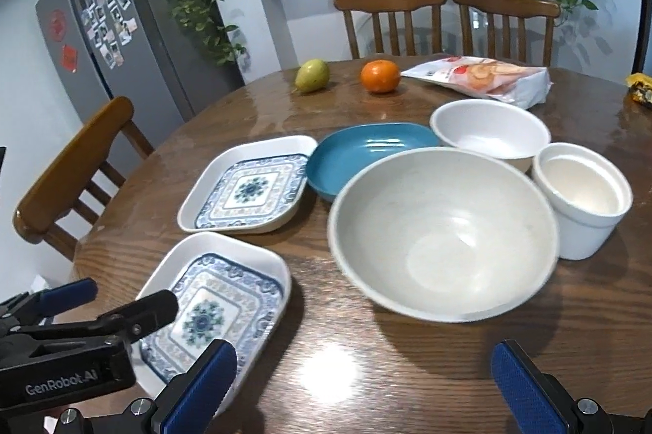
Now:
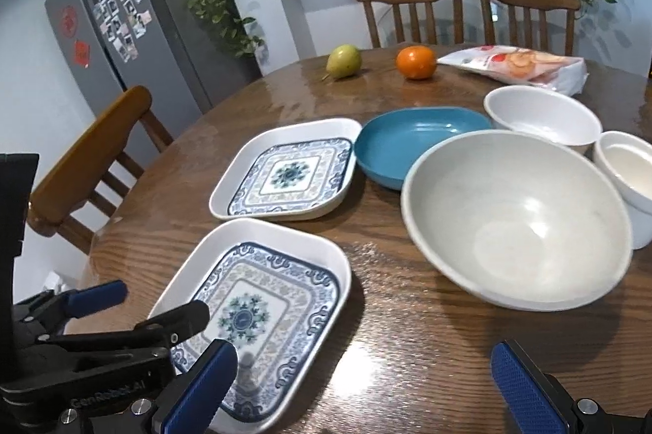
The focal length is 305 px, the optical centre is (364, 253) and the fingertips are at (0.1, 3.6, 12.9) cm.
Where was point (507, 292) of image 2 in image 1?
[426, 304]
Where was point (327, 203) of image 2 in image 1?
[279, 217]
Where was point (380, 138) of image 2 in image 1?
[331, 155]
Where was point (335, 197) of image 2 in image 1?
[286, 212]
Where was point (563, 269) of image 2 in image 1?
[491, 280]
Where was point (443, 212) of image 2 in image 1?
[374, 228]
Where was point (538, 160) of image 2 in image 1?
[473, 176]
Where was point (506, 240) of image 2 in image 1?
[439, 252]
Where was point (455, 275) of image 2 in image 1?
[367, 290]
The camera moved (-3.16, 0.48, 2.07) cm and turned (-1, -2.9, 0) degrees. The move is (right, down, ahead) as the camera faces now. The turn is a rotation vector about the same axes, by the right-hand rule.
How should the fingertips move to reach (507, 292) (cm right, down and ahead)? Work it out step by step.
Same point in image 1: (426, 304)
Lens distortion: too large to triangulate
Depth by eye ≈ 17.0 cm
Right of the camera ≈ 8.7 cm
Down from the camera ≈ 2.4 cm
From the fingertips = (right, down, depth) - fingertips = (8.7, 2.4, 17.0) - (0.1, 3.6, 12.9) = (8.6, -1.2, 4.1) cm
If I closed now, would that point be between the fingertips? no
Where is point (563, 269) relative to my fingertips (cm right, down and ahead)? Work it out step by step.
Same point in image 1: (491, 280)
Lens distortion: too large to triangulate
Depth by eye ≈ 16.6 cm
Right of the camera ≈ 12.8 cm
Down from the camera ≈ 1.0 cm
From the fingertips = (right, down, depth) - fingertips = (12.8, 1.0, 16.6) - (0.1, 3.6, 12.9) = (12.7, -2.6, 3.7) cm
If I closed now, would that point be between the fingertips? no
